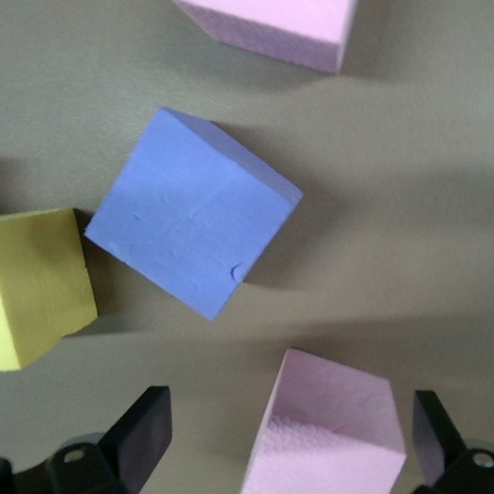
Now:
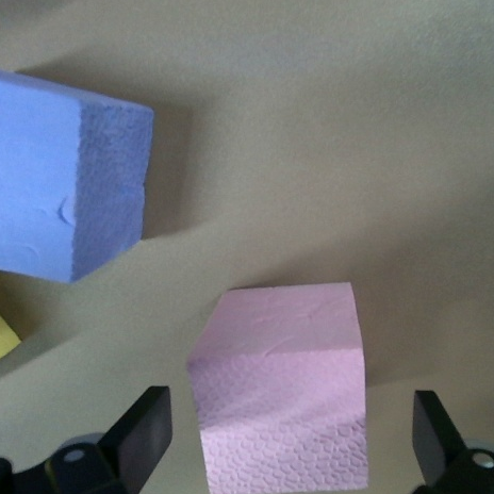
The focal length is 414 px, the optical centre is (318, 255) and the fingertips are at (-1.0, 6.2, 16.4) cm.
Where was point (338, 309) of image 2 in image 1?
[382, 406]
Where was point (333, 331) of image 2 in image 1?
[382, 429]
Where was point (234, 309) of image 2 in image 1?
[300, 372]
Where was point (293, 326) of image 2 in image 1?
[349, 410]
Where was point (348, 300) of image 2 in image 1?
[389, 400]
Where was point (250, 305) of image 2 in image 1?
[312, 373]
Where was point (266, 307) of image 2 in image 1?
[325, 380]
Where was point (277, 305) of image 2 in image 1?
[333, 382]
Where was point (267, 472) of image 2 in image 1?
out of view
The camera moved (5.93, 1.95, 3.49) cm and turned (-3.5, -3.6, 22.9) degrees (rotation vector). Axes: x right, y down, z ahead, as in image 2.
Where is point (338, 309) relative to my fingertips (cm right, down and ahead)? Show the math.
Same point in image 1: (382, 406)
Lens distortion: small
Without the rotation = (382, 406) rotated by (3.5, 3.6, -22.9) degrees = (456, 339)
Disparity in x = 456 - 338 = 118 px
Pixels from centre = 456 - 318 = 138 px
Depth = (focal length · move right - pixels from centre · move ahead) / disparity = (414 · 5.93 - 138 · 3.49) / 118 = (2455.02 - 481.62) / 118 = 1973.4 / 118 = 16.7 cm
Right of the camera = (x - centre x) · depth / focal length = (338 - 318) · 16.7 / 414 = 0.8 cm
Down from the camera = (y - centre y) · depth / focal length = (309 - 255) · 16.7 / 414 = 2.2 cm
From the fingertips = (right, down, depth) - fingertips = (0.8, 2.2, 16.7) - (-1.0, 6.2, 16.4) = (1.8, -4.0, 0.3) cm
Between the fingers? no
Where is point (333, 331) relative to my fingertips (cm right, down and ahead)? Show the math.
Same point in image 1: (382, 429)
Lens distortion: small
Without the rotation = (382, 429) rotated by (3.5, 3.6, -22.9) degrees = (464, 360)
Disparity in x = 464 - 333 = 131 px
Pixels from centre = 464 - 318 = 146 px
Depth = (focal length · move right - pixels from centre · move ahead) / disparity = (414 · 5.93 - 146 · 3.49) / 131 = (2455.02 - 509.54) / 131 = 1945.48 / 131 = 14.9 cm
Right of the camera = (x - centre x) · depth / focal length = (333 - 318) · 14.9 / 414 = 0.5 cm
Down from the camera = (y - centre y) · depth / focal length = (331 - 255) · 14.9 / 414 = 2.7 cm
From the fingertips = (right, down, depth) - fingertips = (0.5, 2.7, 14.9) - (-1.0, 6.2, 16.4) = (1.5, -3.5, -1.5) cm
Between the fingers? no
